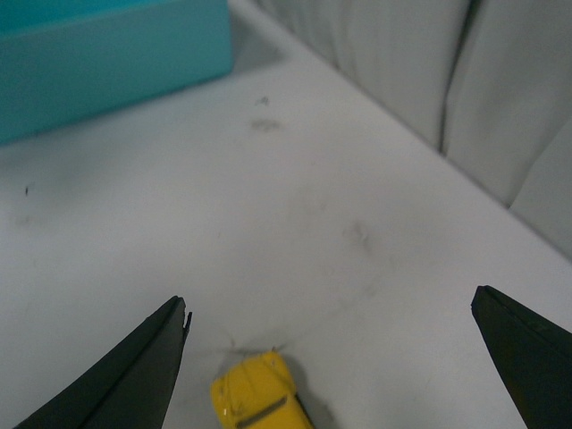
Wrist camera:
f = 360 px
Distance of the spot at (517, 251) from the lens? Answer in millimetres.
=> 281mm
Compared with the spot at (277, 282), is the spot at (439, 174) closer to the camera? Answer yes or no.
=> no
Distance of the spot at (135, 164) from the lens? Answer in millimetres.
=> 366mm
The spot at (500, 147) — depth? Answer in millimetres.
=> 280mm
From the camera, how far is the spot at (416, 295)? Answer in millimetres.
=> 263mm
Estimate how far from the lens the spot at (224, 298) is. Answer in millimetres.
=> 270mm
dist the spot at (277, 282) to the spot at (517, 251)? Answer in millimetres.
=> 192mm
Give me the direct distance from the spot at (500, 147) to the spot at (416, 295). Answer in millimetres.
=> 136mm
